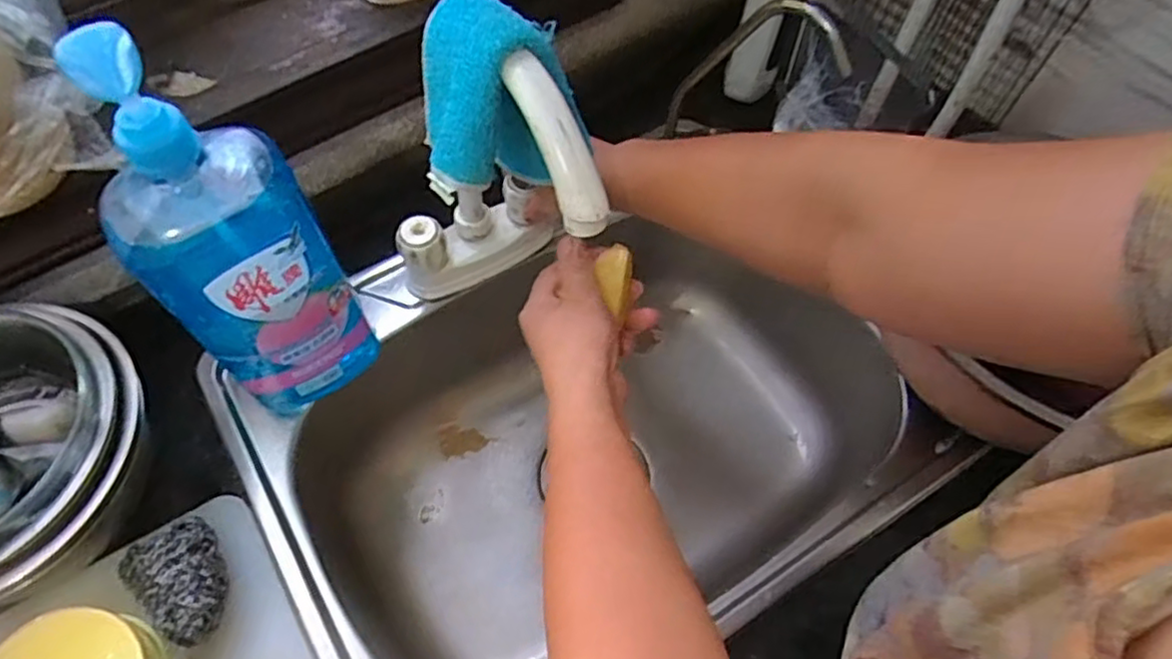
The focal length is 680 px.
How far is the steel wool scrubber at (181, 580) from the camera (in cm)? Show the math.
Opposite edges: (149, 534), (207, 639)
Real size ≈ 7.9 cm
Size in the image = √((207 − 149)² + (639 − 534)²) = 120 px
Distance = focal length × real size ÷ size in the image = 680 × 7.9 ÷ 120 = 44.8 cm
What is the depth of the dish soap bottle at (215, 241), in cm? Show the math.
Opposite edges: (88, 24), (309, 407)
Real size ≈ 28.2 cm
Size in the image = √((309 − 88)² + (407 − 24)²) = 442 px
Distance = focal length × real size ÷ size in the image = 680 × 28.2 ÷ 442 = 43.4 cm
